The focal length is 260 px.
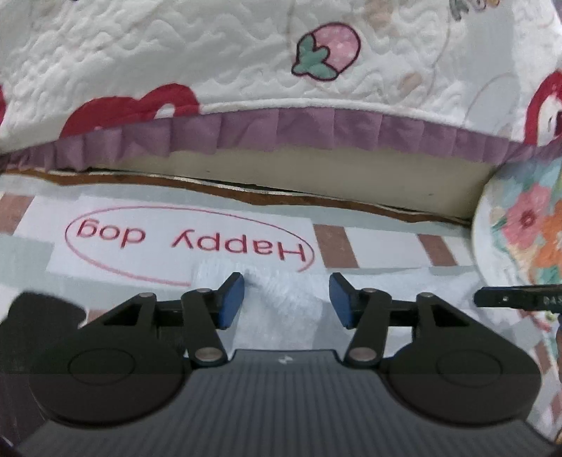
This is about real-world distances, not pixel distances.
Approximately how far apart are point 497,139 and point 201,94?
403 millimetres

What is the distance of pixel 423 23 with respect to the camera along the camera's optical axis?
178 millimetres

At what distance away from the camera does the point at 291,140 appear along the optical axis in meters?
0.282

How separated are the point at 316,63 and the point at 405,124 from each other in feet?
0.410

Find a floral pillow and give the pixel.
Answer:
(527, 225)

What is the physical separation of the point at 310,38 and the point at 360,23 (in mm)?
53

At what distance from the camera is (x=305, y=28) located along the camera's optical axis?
0.202 metres

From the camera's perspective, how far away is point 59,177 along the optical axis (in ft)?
0.808

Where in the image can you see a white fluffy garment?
(281,299)

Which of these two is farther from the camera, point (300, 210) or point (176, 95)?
point (300, 210)

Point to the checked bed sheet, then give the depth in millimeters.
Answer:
(379, 243), 341 millimeters

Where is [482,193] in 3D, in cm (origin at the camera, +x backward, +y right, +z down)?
(-38.7, 37.5, -5.3)

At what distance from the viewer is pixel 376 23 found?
189 millimetres

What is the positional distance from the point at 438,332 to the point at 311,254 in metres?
0.227

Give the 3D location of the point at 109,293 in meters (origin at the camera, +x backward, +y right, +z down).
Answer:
(-0.188, -0.152, 0.063)

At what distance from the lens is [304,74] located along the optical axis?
23.5 centimetres

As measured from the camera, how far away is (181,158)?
0.991 feet

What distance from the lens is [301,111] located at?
261 mm

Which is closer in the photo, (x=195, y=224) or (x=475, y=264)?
(x=195, y=224)

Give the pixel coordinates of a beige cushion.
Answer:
(316, 176)

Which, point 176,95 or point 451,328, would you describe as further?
point 176,95
